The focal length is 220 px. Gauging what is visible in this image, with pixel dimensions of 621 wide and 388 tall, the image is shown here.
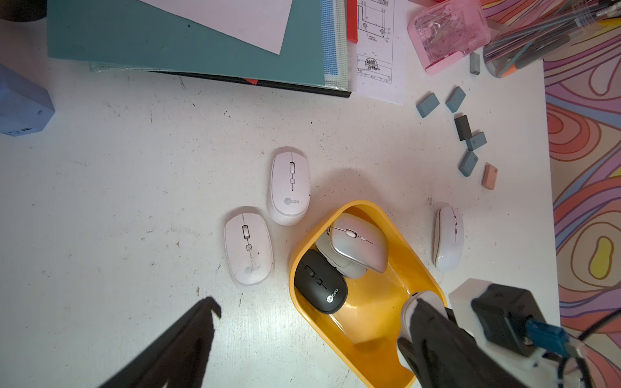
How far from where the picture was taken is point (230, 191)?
30.3cm

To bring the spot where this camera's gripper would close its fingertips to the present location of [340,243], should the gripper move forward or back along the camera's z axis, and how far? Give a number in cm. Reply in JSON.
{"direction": "forward", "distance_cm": 20.0}

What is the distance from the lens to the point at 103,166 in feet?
0.854

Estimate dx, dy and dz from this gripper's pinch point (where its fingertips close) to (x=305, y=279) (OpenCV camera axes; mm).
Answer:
(-8, 67, 210)

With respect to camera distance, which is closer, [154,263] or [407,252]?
[154,263]

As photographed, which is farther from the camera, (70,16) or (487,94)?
(487,94)

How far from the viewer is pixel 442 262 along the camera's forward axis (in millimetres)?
404

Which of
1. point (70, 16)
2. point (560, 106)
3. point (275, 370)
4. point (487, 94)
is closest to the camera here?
point (70, 16)

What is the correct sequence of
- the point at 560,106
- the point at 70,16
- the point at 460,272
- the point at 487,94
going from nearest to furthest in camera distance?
the point at 70,16 < the point at 460,272 < the point at 487,94 < the point at 560,106

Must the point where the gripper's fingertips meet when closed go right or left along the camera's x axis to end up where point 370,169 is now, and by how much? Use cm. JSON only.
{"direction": "right", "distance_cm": 10.2}

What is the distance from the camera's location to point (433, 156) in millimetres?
421

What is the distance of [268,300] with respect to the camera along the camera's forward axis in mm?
313

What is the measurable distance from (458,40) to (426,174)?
263 mm

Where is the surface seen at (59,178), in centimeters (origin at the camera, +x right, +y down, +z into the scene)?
(-28.8, -1.3, 24.7)

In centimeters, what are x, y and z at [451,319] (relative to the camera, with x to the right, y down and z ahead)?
(15.7, 13.5, 24.2)

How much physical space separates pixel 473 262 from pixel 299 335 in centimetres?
37.5

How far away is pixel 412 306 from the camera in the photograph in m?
0.247

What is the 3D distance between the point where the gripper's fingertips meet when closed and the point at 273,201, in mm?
213

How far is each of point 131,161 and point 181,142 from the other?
0.060 m

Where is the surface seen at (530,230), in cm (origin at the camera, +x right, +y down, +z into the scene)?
(51.1, 8.5, 50.2)

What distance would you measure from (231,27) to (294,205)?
0.745 ft

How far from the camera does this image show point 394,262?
0.367 m

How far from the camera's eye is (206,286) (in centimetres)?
28.9

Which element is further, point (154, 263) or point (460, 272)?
point (460, 272)

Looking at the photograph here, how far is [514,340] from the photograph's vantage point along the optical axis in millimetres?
151

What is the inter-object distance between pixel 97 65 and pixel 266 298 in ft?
1.122

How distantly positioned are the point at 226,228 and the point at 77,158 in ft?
0.608
